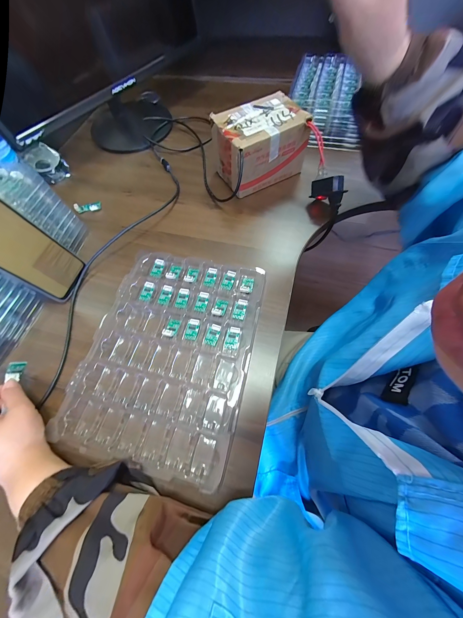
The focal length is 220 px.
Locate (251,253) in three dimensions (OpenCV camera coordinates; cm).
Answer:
(3.5, -9.5, 38.1)

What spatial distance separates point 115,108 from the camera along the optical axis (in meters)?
0.54

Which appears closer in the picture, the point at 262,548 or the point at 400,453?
the point at 400,453

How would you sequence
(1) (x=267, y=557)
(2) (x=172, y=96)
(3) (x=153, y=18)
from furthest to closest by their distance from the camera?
(3) (x=153, y=18), (2) (x=172, y=96), (1) (x=267, y=557)

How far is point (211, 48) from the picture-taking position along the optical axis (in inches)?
27.55

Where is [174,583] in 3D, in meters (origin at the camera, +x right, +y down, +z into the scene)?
(-0.041, 0.194, 0.159)

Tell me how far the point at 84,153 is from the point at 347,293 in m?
1.19

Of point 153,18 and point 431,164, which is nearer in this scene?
point 431,164

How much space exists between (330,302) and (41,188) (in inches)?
44.41

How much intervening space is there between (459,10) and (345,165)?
590 millimetres

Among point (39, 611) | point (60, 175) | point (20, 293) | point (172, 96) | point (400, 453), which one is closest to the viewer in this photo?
point (400, 453)

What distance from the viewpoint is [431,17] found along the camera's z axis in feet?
1.82

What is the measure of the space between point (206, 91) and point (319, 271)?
913 mm

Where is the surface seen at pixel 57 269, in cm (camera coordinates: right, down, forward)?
(-25.9, -5.9, 33.5)

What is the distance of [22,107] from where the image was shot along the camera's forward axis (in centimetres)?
67.2

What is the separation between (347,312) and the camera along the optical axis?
34.3 cm

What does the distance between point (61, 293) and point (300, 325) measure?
1.00 metres

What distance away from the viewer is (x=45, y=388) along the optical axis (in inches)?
11.69

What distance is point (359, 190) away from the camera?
45.0 centimetres

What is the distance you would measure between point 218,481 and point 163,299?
24.0 centimetres

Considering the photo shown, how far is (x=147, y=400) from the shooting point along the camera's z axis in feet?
0.92

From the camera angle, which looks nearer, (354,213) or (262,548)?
(262,548)

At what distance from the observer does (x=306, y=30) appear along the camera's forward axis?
620mm
